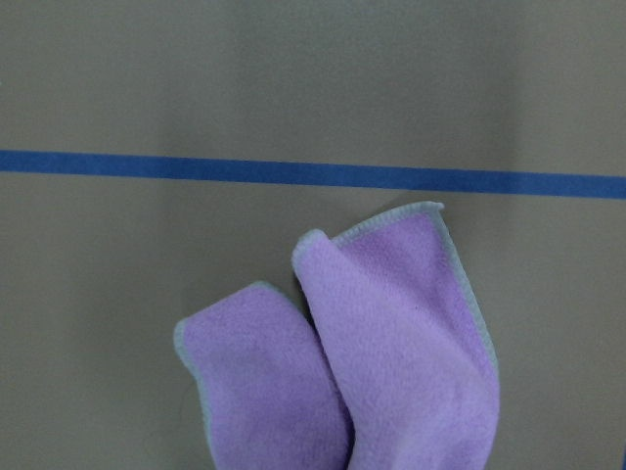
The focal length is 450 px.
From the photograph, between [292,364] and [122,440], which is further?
[122,440]

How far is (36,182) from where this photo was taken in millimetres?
214

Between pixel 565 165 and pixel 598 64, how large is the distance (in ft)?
0.147

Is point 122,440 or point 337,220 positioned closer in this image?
point 337,220

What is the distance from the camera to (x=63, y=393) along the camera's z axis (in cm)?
23.2

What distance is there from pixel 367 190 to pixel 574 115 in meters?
0.096

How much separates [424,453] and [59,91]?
0.221 m

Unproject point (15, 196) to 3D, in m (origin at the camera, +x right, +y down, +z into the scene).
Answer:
(-0.143, -0.018, 0.215)

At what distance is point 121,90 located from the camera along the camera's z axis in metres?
0.205

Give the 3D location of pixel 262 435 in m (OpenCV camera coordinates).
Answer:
(-0.022, 0.086, 0.194)

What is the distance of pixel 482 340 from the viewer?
0.212 meters

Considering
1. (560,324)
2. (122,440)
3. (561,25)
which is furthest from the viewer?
(122,440)

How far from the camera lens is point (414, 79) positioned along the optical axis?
0.199 metres

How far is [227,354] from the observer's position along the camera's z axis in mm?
203

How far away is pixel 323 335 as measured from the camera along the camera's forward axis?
0.621 feet

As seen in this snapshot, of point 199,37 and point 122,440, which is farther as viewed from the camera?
point 122,440

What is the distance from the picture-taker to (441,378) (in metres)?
0.174

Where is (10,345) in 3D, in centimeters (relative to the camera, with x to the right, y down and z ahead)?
(-15.4, 5.7, 22.8)

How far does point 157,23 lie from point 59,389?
186 millimetres

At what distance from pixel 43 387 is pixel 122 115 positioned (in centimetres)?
14.5

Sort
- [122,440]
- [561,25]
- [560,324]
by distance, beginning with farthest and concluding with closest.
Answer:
[122,440], [560,324], [561,25]

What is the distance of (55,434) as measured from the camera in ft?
0.774

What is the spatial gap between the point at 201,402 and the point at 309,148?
136mm
